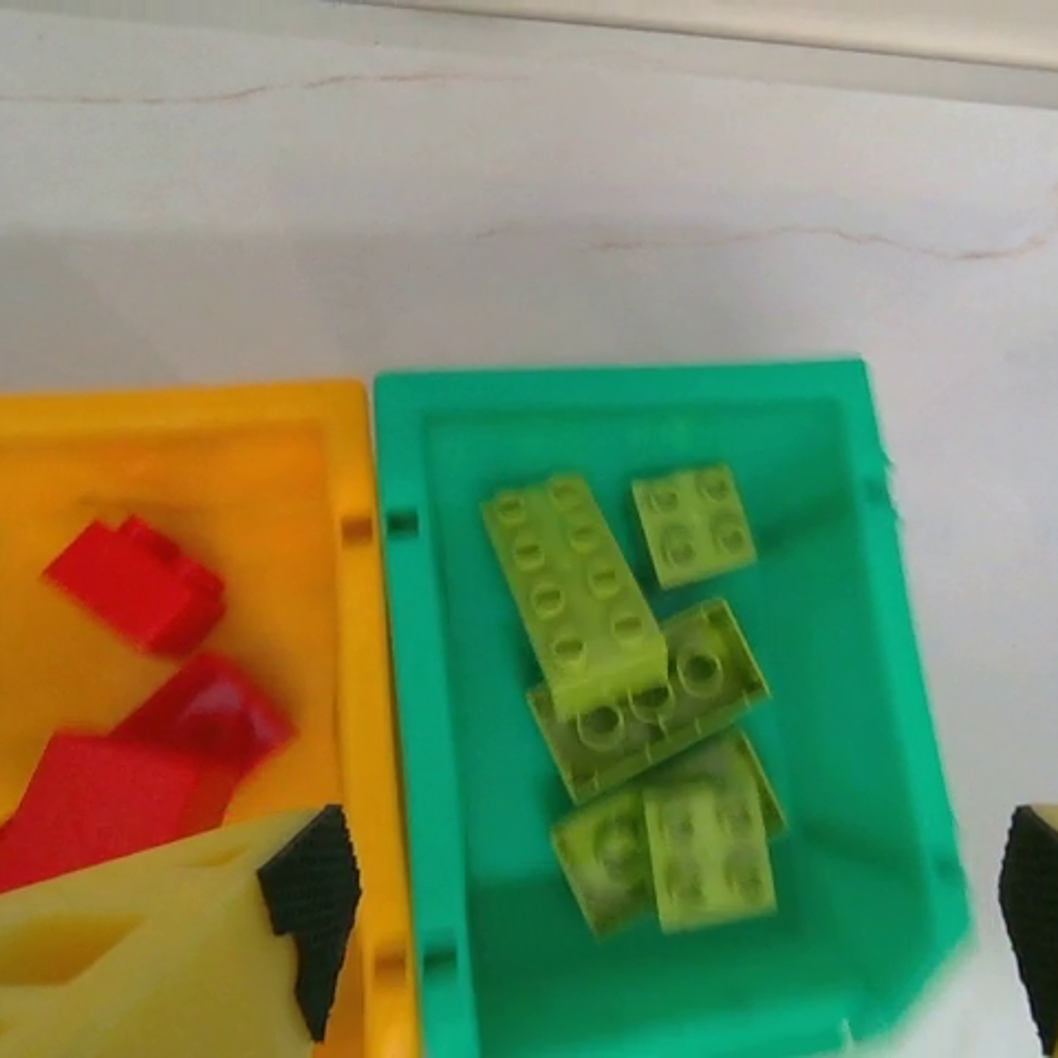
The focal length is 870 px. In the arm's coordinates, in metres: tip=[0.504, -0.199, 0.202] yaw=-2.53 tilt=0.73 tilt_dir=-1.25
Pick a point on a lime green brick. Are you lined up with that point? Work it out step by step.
Lime green brick: at (594, 629)
Going straight down, the gripper lands at: (532, 785)
Offset right in the image ≈ 0.012 m
Offset up in the image ≈ 0.041 m
Image right, in the arm's axes = (cos(yaw), sin(yaw)) = (cos(-2.53), sin(-2.53)) = (-0.819, -0.574)
Image up, in the arm's axes = (-sin(yaw), cos(yaw)) = (0.574, -0.819)
Move = offset right · image right + offset up · image up = 0.012 · (-0.819, -0.574) + 0.041 · (0.574, -0.819) = (0.014, -0.040) m
Goal = tip + move = (0.504, -0.199) + (0.014, -0.040) = (0.518, -0.239) m
Distance to move = √(0.014² + (-0.040)²) = 0.042 m
Lined up (within 0.02 m)? 0.042 ≥ 0.02, so no
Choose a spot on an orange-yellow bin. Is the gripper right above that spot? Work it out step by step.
Orange-yellow bin: at (254, 474)
Going straight down, the gripper lands at: (532, 785)
Offset right in the image ≈ -0.073 m
Offset up in the image ≈ 0.075 m
Image right, in the arm's axes = (cos(yaw), sin(yaw)) = (cos(-2.53), sin(-2.53)) = (-0.819, -0.574)
Image up, in the arm's axes = (-sin(yaw), cos(yaw)) = (0.574, -0.819)
Move = offset right · image right + offset up · image up = -0.073 · (-0.819, -0.574) + 0.075 · (0.574, -0.819) = (0.103, -0.020) m
Goal = tip + move = (0.504, -0.199) + (0.103, -0.020) = (0.607, -0.219) m
Distance to move = √(0.103² + (-0.020)²) = 0.105 m
Lined up (within 0.02 m)? 0.105 ≥ 0.02, so no
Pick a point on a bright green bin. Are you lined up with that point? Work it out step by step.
Bright green bin: at (823, 975)
Going straight down, the gripper lands at: (532, 785)
Offset right in the image ≈ 0.075 m
Offset up in the image ≈ -0.049 m
Image right, in the arm's axes = (cos(yaw), sin(yaw)) = (cos(-2.53), sin(-2.53)) = (-0.819, -0.574)
Image up, in the arm's axes = (-sin(yaw), cos(yaw)) = (0.574, -0.819)
Move = offset right · image right + offset up · image up = 0.075 · (-0.819, -0.574) + (-0.049) · (0.574, -0.819) = (-0.090, -0.003) m
Goal = tip + move = (0.504, -0.199) + (-0.090, -0.003) = (0.414, -0.202) m
Distance to move = √((-0.090)² + (-0.003)²) = 0.090 m
Lined up (within 0.02 m)? 0.090 ≥ 0.02, so no
